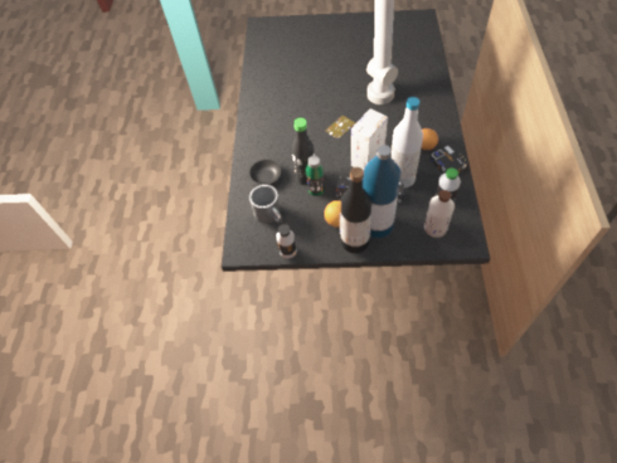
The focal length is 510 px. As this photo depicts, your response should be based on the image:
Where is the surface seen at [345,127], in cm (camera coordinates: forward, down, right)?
(159.6, -32.9, 11.8)

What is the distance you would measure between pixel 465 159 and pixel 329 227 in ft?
1.480

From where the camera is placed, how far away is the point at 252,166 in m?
1.507

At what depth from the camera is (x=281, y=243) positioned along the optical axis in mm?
1299

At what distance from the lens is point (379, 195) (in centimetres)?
121.1

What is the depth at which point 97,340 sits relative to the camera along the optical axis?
6.942ft

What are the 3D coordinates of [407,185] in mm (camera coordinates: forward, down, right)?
(1452, -132, 284)

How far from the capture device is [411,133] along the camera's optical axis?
4.214 ft

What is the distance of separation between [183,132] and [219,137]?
0.673 ft

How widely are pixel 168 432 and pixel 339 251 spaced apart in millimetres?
1064

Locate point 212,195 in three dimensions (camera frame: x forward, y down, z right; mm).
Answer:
(2472, -175, -467)

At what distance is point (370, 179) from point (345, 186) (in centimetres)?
24.5

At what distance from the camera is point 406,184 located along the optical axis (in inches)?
56.90

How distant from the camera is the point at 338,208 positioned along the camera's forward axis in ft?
4.448

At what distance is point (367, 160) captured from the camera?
144.4 centimetres

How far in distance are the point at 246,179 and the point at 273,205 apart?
0.190m

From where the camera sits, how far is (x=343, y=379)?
1.966 metres

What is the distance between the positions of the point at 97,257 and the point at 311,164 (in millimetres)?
1401
